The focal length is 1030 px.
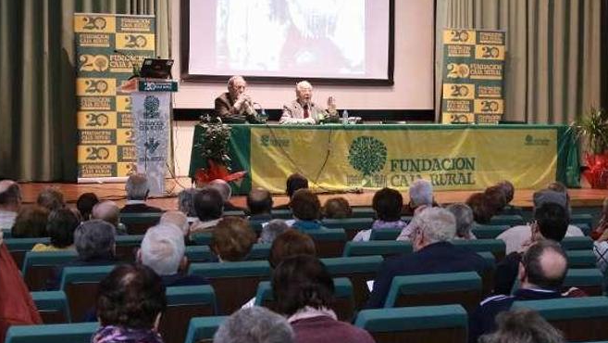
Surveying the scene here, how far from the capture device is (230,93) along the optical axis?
37.3 ft

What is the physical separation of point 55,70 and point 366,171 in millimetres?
4153

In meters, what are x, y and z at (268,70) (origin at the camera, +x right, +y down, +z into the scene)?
(-0.46, -1.31, 13.39)

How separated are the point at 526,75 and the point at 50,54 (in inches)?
260

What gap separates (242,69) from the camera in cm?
1329

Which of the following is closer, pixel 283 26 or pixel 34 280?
pixel 34 280

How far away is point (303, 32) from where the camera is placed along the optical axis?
533 inches

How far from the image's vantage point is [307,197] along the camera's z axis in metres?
5.96

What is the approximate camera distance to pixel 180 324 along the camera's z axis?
11.9 ft

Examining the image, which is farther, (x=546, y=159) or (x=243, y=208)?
(x=546, y=159)

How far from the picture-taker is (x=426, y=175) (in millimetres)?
10972

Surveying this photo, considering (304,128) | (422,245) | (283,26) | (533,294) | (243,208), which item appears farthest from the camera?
(283,26)

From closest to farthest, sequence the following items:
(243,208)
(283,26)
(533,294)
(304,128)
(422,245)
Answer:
(533,294) → (422,245) → (243,208) → (304,128) → (283,26)

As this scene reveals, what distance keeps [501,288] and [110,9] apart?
9048 mm

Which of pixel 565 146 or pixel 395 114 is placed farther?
pixel 395 114

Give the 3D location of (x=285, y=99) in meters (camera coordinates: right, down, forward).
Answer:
(-0.25, -0.95, 13.63)

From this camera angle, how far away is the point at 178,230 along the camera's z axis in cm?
396

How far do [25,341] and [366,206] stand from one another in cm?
697

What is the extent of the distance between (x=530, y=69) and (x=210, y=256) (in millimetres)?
10505

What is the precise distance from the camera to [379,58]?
14.2 m

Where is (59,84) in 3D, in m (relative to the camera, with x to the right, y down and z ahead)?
(-2.94, -1.04, 12.43)

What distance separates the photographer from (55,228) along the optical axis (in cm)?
492

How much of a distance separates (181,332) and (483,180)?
7990mm
